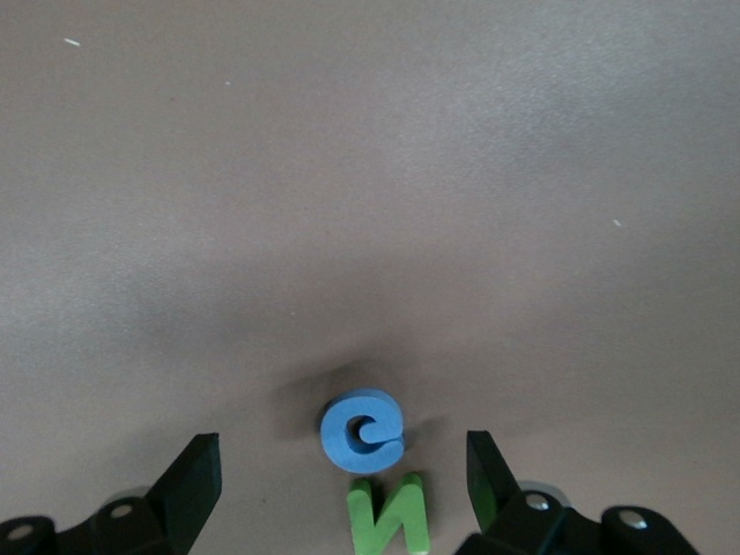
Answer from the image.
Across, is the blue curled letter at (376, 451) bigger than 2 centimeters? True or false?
true
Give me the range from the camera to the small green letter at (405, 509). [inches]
6.8 inches
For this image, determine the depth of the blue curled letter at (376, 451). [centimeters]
16.9 centimeters
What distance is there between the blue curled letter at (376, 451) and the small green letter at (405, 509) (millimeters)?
27 millimeters
